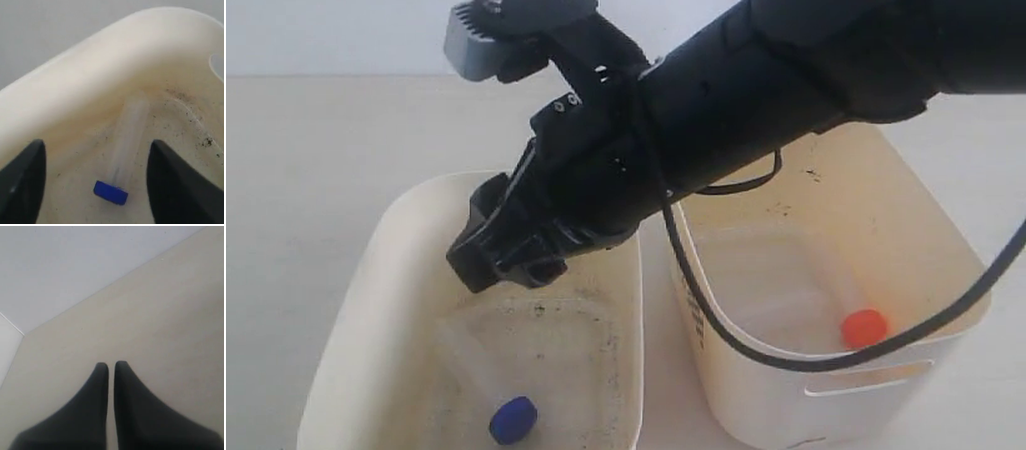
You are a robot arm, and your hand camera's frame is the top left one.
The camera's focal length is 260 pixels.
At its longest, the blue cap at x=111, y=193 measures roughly 37 mm.
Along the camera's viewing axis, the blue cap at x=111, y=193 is 279 mm out.
